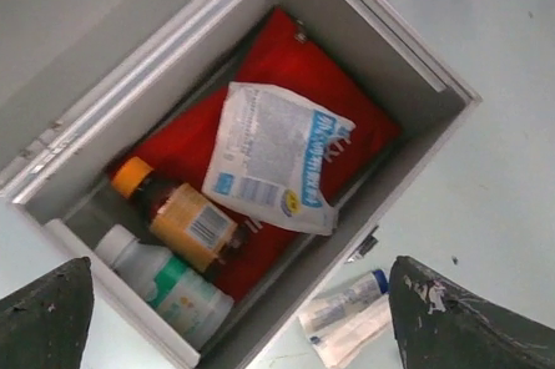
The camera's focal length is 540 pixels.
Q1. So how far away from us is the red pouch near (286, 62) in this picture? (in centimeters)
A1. Around 39 cm

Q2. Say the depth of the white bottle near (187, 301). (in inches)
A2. Around 14 in

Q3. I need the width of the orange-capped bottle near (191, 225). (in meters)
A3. Around 0.04 m

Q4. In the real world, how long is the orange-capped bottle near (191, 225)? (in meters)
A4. Around 0.10 m

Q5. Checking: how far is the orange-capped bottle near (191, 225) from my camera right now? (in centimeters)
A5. Around 36 cm

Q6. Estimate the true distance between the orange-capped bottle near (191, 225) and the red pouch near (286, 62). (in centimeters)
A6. Around 14 cm

